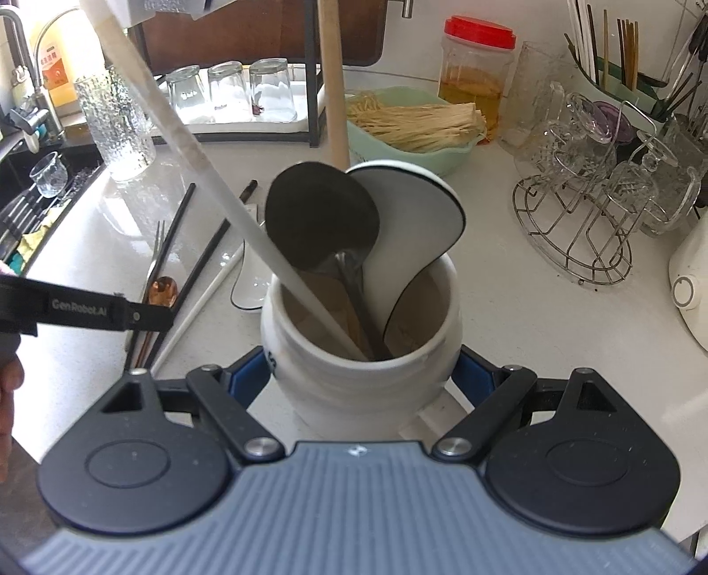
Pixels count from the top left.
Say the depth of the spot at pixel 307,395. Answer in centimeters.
Its depth is about 9.8 cm.
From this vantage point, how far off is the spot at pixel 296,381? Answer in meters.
Roughly 0.098 m.
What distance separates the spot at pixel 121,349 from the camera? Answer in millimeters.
216 mm.
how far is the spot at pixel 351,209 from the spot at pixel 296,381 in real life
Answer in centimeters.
It's about 5.6 cm.
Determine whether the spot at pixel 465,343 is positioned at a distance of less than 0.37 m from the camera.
yes
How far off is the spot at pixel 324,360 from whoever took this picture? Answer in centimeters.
8.9 cm from the camera.
